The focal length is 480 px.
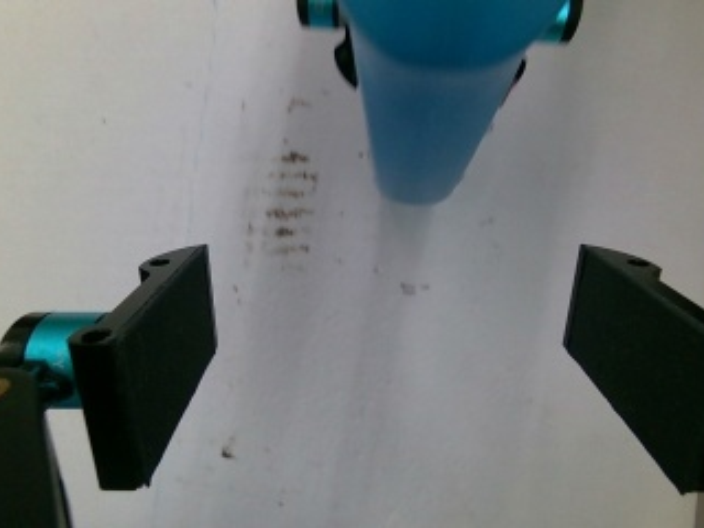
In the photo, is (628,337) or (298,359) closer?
(628,337)

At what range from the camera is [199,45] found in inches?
11.79

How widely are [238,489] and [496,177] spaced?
23.6 cm

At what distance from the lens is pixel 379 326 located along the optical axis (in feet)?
0.904

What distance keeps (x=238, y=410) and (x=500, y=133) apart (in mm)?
223

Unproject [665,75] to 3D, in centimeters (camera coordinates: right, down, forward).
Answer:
(17.5, -10.5, 26.6)

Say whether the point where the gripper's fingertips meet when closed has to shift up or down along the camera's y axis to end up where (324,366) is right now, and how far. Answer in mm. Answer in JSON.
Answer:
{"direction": "down", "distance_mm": 52}

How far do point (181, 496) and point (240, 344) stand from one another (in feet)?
0.323

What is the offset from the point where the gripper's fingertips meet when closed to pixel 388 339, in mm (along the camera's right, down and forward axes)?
(12, 36, 161)

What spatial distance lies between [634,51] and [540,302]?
0.497ft

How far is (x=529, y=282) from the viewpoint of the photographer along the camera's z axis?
0.877ft

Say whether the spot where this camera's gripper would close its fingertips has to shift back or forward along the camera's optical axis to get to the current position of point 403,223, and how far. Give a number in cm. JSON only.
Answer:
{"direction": "forward", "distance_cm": 16.4}

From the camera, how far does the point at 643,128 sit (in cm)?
26.5

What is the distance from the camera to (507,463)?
264 millimetres

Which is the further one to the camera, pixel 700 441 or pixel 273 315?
pixel 273 315

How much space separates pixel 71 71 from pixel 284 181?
164 mm

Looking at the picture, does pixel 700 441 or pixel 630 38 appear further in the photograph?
pixel 630 38

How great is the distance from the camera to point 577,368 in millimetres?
262

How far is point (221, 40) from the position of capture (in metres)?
0.298

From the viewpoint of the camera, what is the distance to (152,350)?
3.06 inches

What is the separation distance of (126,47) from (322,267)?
0.632ft

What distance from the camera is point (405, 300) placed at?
0.901 feet

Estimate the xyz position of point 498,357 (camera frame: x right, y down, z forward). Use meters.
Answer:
(0.082, 0.052, 0.267)

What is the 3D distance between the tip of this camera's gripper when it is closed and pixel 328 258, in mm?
170

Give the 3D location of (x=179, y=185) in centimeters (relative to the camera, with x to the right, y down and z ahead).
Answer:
(-10.7, -4.8, 29.6)
